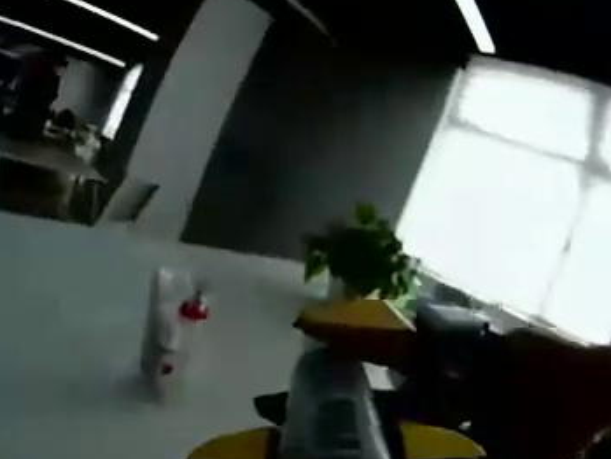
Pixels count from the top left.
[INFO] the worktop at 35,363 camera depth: 0.38 m
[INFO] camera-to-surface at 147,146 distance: 2.68 m
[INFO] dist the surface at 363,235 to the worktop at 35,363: 1.02 m
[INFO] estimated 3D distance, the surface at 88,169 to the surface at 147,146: 0.51 m
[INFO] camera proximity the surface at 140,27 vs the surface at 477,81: the surface at 477,81
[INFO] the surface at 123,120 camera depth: 2.89 m
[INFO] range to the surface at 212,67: 2.80 m
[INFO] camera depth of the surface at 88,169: 2.46 m
